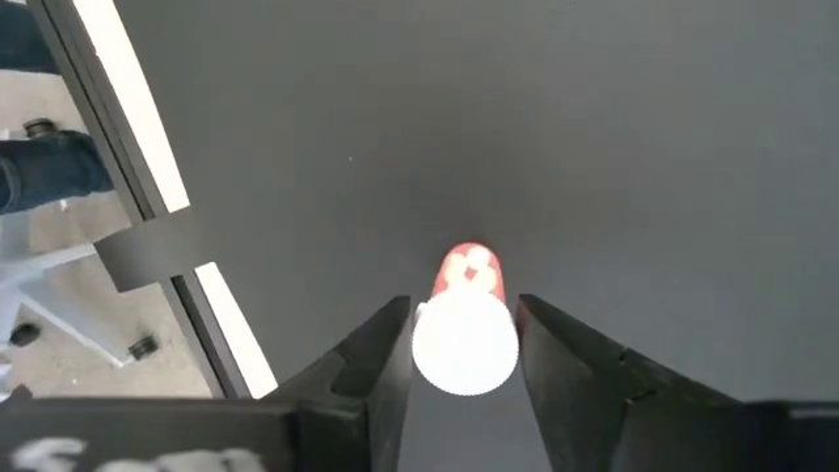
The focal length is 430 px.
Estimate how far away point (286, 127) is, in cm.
15.7
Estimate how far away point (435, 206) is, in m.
0.16
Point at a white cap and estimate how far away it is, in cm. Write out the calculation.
Pixel: (464, 346)
Opposite edges: (465, 287), (465, 395)
Size in pixels = 395 - 287 = 108 px
Physical size ≈ 2.5 cm
Depth = focal length × physical size / size in pixels = 430 × 2.5 / 108 = 10.0 cm
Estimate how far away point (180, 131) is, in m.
0.16
